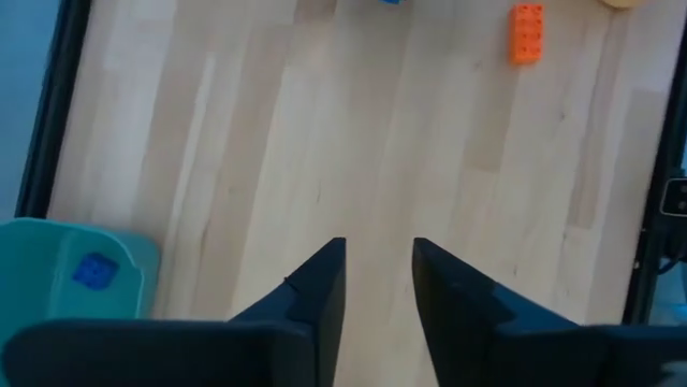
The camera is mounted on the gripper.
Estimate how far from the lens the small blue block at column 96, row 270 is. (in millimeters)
387

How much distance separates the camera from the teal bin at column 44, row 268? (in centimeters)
38.8

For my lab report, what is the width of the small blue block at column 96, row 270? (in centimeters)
3.8

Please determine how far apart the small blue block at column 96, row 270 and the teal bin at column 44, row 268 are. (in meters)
0.059

